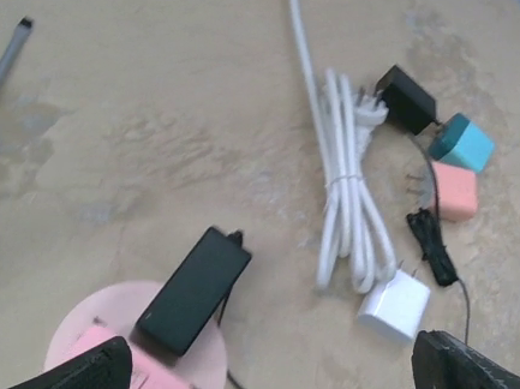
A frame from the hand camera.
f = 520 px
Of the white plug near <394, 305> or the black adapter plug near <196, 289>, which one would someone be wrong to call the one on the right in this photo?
the black adapter plug
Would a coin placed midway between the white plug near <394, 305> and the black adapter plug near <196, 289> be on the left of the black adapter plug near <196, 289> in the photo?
no
